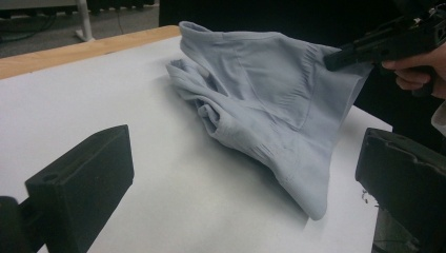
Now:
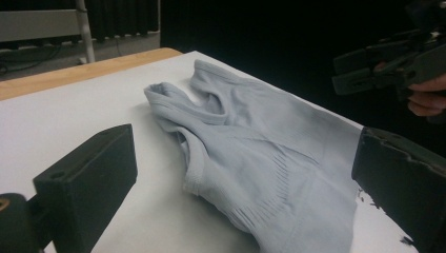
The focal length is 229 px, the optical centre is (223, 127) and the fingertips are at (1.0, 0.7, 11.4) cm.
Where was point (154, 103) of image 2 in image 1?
[174, 76]
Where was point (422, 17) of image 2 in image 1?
[405, 5]
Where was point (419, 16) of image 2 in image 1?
[403, 4]
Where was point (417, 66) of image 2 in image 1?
[390, 46]
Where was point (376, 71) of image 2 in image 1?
[357, 49]
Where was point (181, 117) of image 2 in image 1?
[198, 88]
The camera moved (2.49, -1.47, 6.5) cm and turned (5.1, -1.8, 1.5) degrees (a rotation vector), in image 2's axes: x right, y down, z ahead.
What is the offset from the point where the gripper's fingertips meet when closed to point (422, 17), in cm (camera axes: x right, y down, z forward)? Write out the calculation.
Same point in image 1: (405, 5)
Lens distortion: too large to triangulate
Depth ~ 23.5 cm
Right of the camera ~ 20.6 cm
Down from the camera ~ -11.3 cm
From the fingertips = (right, down, depth) - fingertips = (20.6, -11.3, 23.5) - (1.0, 0.7, 11.4) = (19.6, -12.0, 12.1) cm
Would closing now pinch that exact spot? no
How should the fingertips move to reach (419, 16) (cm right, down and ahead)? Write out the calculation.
Same point in image 1: (403, 4)
Lens distortion: too large to triangulate
Depth ~ 23.6 cm
Right of the camera ~ 20.4 cm
Down from the camera ~ -11.5 cm
From the fingertips = (right, down, depth) - fingertips = (20.4, -11.5, 23.6) - (1.0, 0.7, 11.4) = (19.4, -12.2, 12.2) cm
Would closing now pinch that exact spot? no
